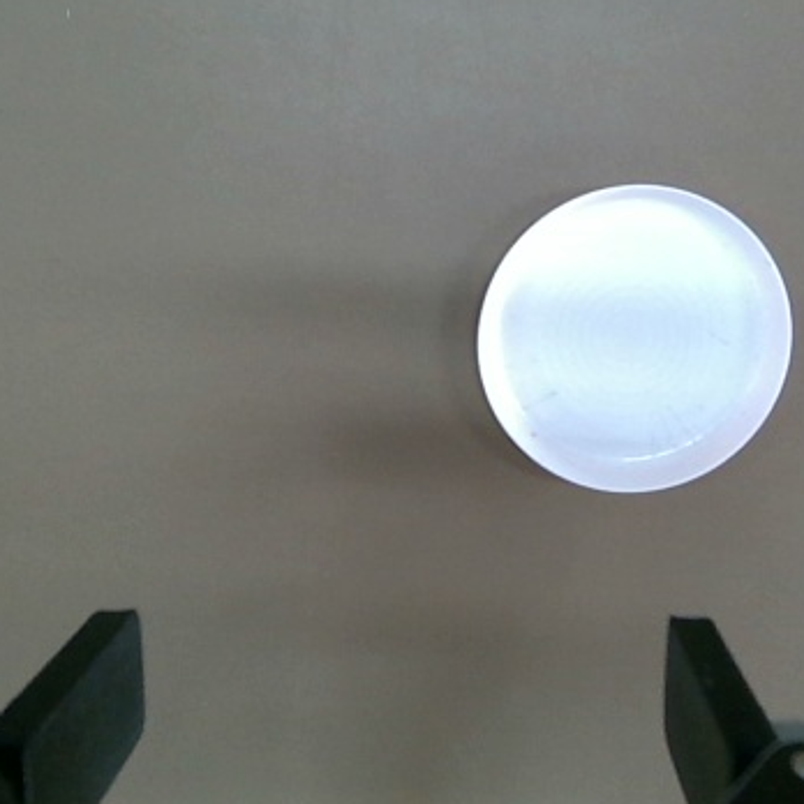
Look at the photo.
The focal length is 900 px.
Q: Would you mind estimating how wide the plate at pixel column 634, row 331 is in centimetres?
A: About 18.7 cm
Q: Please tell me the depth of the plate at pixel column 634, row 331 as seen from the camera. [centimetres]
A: About 54.1 cm
